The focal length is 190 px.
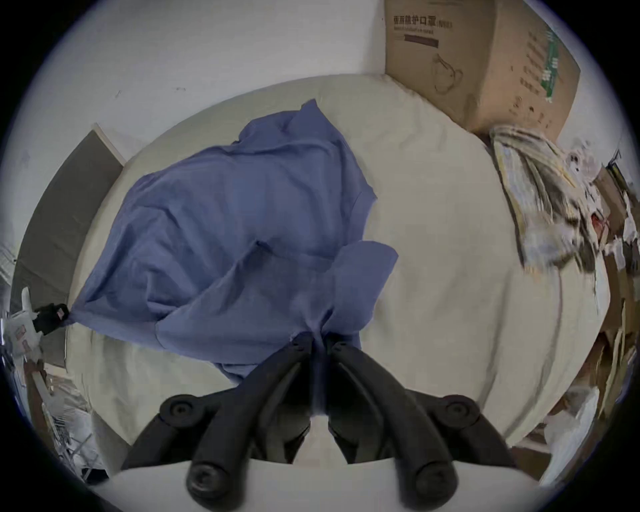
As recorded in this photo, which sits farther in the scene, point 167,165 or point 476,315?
point 167,165

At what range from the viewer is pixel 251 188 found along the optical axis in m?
0.241

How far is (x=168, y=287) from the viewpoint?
0.205 m

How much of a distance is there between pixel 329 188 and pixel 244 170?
0.138 m

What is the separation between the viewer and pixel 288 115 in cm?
30.5

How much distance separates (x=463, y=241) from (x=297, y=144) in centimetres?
26.9

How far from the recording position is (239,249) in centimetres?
21.4

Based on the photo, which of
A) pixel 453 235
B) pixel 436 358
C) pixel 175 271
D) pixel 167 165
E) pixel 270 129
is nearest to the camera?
pixel 436 358

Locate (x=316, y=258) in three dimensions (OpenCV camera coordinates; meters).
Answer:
(-0.003, 0.002, 0.195)

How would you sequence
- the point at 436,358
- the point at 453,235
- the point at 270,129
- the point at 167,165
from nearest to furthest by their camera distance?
the point at 436,358 < the point at 453,235 < the point at 270,129 < the point at 167,165

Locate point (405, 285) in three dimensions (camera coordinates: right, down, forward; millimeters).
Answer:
(84, 28, 173)

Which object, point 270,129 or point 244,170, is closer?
point 244,170

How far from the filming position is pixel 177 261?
213 mm

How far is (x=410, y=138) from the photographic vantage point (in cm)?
27.9

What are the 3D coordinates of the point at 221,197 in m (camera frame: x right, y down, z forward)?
(-0.142, -0.084, 0.241)

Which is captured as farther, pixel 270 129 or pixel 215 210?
pixel 270 129

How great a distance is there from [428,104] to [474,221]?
436mm

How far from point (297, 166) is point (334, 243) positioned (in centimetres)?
13.2

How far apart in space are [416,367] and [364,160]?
272 millimetres

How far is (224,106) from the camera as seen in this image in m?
0.529

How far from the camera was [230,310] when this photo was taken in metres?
0.177

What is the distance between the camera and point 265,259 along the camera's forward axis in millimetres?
201

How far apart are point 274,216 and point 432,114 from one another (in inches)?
18.78
